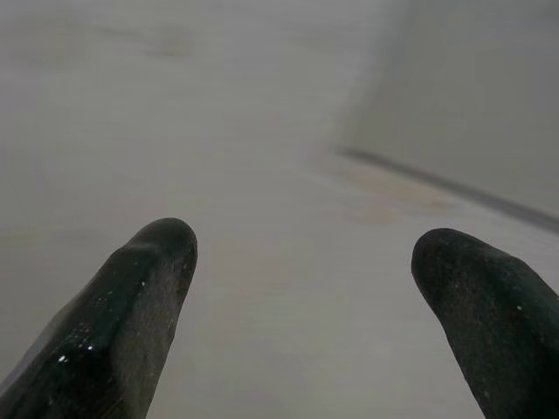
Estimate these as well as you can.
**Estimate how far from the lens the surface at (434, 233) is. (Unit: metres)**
Its depth is about 0.095m.

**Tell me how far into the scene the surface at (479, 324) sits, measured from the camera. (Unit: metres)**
Close to 0.073m.

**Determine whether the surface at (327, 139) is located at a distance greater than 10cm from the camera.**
Yes.

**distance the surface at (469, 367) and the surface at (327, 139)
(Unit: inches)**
Best guess: 9.4in.

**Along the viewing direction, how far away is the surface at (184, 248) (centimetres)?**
Somewhere near 9.1cm.

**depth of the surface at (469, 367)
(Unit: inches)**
Approximately 3.0in.

